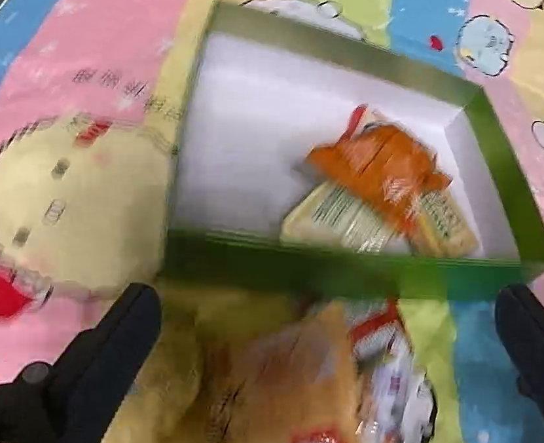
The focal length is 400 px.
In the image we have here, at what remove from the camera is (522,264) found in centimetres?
22.7

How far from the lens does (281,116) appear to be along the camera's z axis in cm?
32.5

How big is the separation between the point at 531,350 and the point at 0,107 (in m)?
0.318

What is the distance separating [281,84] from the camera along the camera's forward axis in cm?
34.1

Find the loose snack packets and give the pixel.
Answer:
[332,400]

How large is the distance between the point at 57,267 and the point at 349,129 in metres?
0.257

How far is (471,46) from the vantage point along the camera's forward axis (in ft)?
1.594

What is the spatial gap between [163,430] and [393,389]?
128 mm

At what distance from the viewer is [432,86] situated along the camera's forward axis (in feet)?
1.114

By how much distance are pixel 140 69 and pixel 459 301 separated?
0.315 meters

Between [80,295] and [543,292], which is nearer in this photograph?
[80,295]

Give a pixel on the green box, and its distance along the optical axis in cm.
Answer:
(351, 269), 21.0 cm

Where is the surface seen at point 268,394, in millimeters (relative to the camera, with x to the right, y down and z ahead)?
(-4, 84, 182)

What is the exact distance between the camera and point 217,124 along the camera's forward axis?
299 millimetres

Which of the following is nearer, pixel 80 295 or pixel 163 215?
pixel 80 295

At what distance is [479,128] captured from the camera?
34.0 cm

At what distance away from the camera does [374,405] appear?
19.3 cm

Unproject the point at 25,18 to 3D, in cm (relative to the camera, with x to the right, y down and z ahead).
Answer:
(-22.4, -16.3, 26.9)
